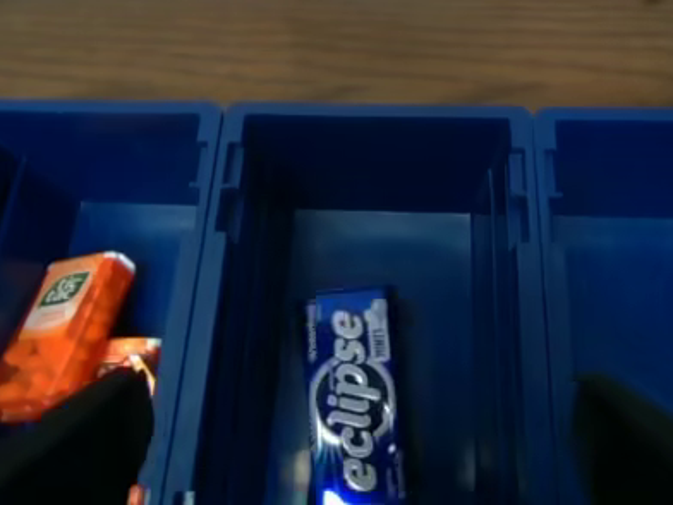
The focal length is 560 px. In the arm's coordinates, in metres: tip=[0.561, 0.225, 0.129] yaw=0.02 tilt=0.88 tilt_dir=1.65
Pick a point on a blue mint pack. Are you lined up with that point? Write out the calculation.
Blue mint pack: at (352, 395)
Where the gripper would land if lowered straight down: (388, 400)
Offset right in the picture ≈ -0.012 m
Offset up in the picture ≈ 0.001 m
Picture right, in the arm's axes = (cos(yaw), sin(yaw)) = (cos(0.02), sin(0.02)) = (1.000, 0.020)
Picture up, in the arm's axes = (-sin(yaw), cos(yaw)) = (-0.020, 1.000)
Move = offset right · picture right + offset up · picture up = -0.012 · (1.000, 0.020) + 0.001 · (-0.020, 1.000) = (-0.012, 0.001) m
Target = tip + move = (0.561, 0.225) + (-0.012, 0.001) = (0.549, 0.226) m
Length of the move = √((-0.012)² + 0.001²) = 0.012 m
Lined up (within 0.02 m)? 0.012 < 0.02, so yes
